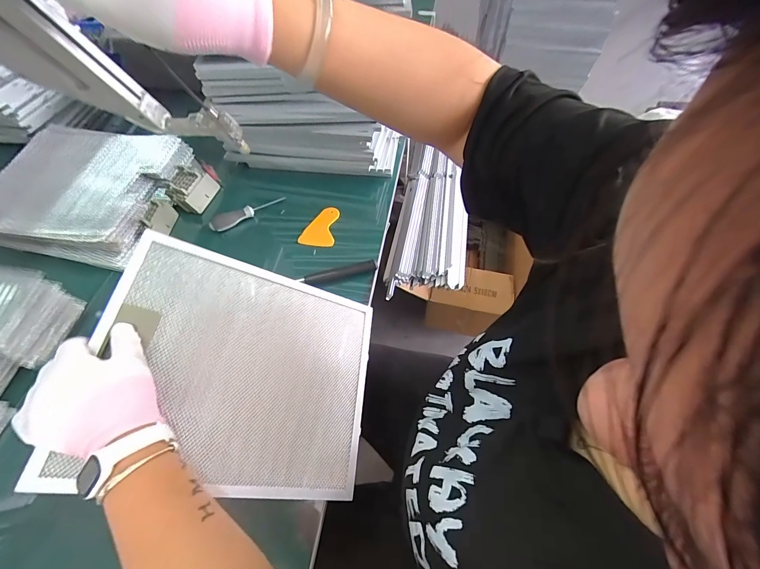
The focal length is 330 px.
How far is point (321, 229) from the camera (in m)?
0.672
